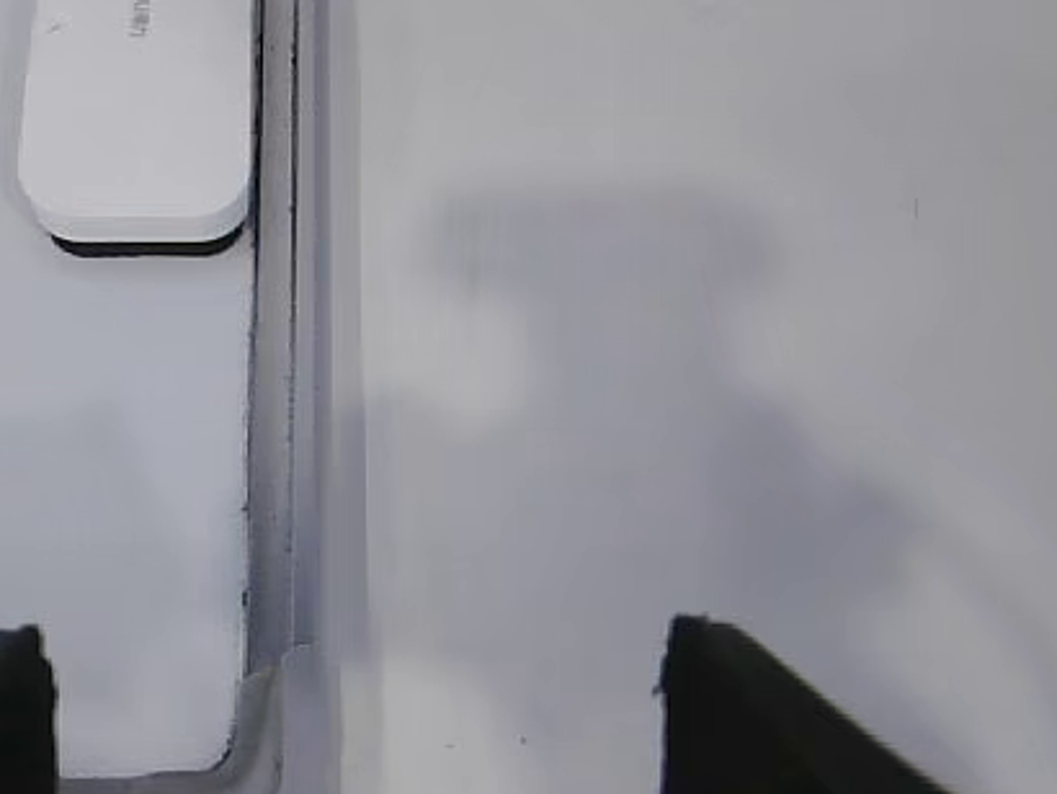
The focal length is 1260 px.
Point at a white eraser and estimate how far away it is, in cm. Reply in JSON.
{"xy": [135, 158], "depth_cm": 34.8}
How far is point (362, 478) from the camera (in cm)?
32.9
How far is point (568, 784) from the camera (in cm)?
29.3
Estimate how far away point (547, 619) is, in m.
0.313
